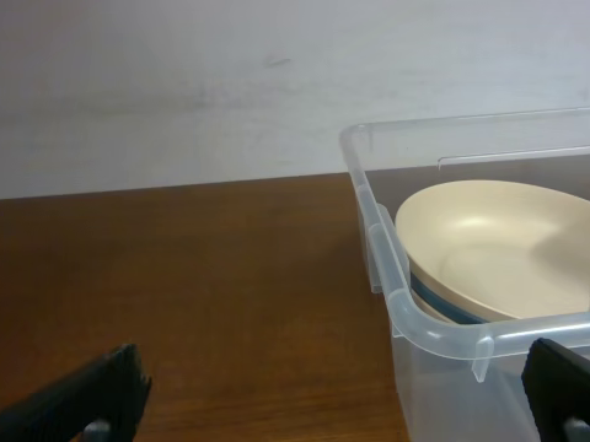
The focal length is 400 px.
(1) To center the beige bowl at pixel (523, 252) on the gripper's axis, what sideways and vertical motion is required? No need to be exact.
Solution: 0.17 m to the right, 0.12 m down.
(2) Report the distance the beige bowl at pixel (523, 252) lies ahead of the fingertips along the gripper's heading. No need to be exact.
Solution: 0.25 m.
